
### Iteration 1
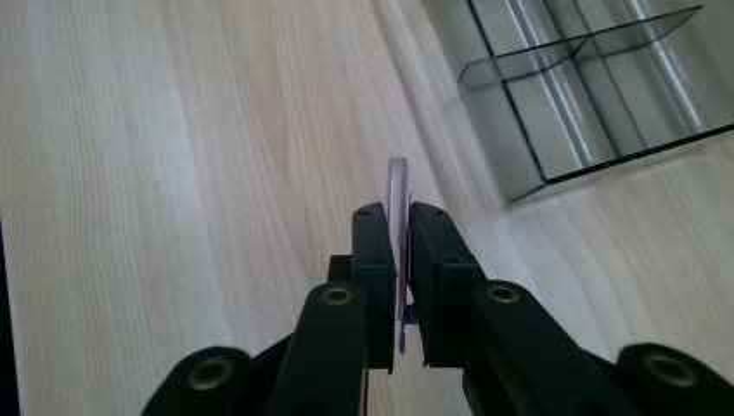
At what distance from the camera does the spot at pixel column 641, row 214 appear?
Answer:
Its depth is about 18 centimetres.
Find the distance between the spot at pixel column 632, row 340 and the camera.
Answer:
About 17 centimetres from the camera.
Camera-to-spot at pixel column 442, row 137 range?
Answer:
Roughly 18 centimetres.
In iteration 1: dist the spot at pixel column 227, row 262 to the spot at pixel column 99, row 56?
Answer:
Somewhere around 12 centimetres.

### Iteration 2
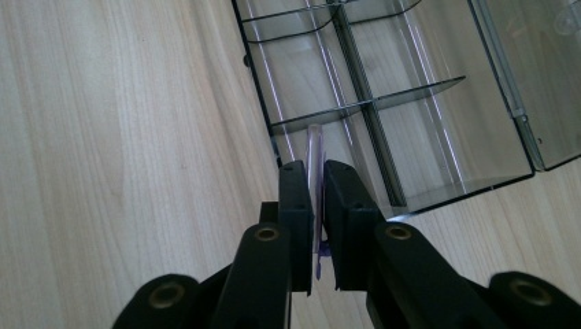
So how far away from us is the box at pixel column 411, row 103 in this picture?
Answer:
Its depth is about 19 centimetres.
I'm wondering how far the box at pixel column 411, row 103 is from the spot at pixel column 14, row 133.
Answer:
roughly 23 centimetres
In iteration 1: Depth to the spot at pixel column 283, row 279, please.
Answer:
Estimated at 16 centimetres.
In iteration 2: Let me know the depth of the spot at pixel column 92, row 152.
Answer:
Depth: 17 centimetres.

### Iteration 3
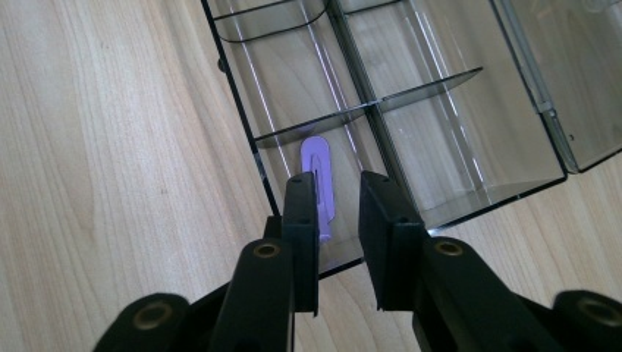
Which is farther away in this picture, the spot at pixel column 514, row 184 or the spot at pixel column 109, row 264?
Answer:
The spot at pixel column 514, row 184 is the more distant one.
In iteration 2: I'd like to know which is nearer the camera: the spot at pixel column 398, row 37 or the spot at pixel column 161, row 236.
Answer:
That's the spot at pixel column 161, row 236.
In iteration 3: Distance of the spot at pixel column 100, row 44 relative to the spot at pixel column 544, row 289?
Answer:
~28 centimetres
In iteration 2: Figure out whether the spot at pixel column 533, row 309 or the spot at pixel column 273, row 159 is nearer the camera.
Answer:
The spot at pixel column 533, row 309 is nearer the lens.
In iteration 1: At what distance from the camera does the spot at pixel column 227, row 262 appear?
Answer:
The depth is 16 centimetres.
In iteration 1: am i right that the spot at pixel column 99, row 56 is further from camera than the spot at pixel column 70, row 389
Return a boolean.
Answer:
true
